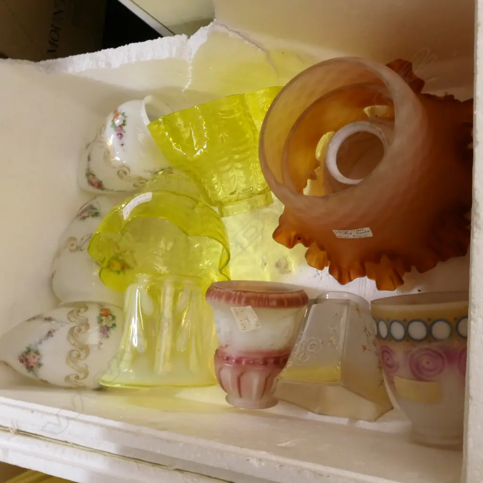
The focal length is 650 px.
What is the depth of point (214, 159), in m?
0.610
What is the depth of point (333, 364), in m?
0.624
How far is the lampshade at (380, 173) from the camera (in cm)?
56.3
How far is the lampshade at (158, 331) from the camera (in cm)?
64.5
